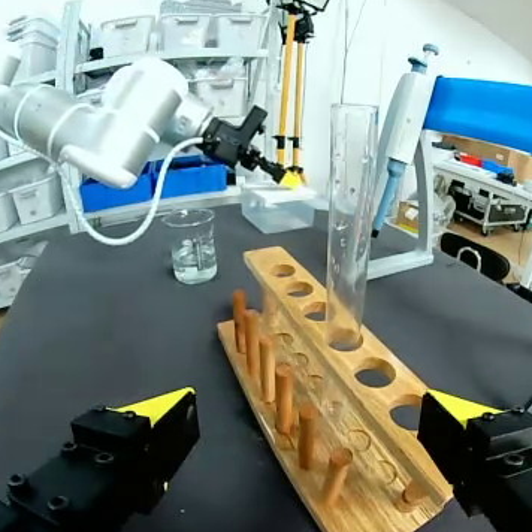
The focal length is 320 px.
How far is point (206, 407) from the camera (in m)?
0.227
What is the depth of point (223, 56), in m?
1.343
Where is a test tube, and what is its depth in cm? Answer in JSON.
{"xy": [353, 121], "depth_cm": 11.9}
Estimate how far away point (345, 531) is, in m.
0.135
